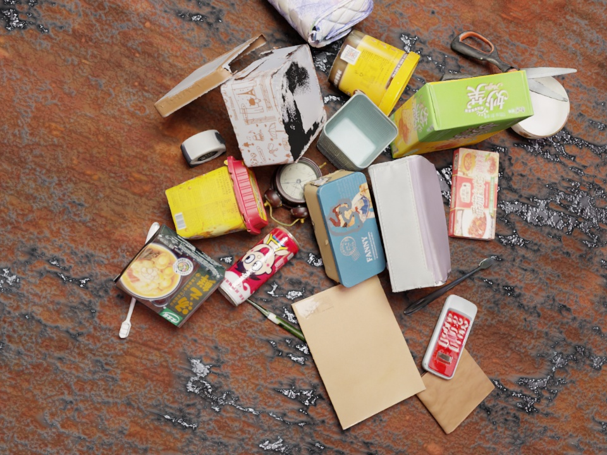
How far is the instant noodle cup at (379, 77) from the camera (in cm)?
93.6
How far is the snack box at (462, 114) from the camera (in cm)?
90.2
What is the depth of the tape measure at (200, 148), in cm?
89.0
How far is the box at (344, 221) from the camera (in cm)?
90.0
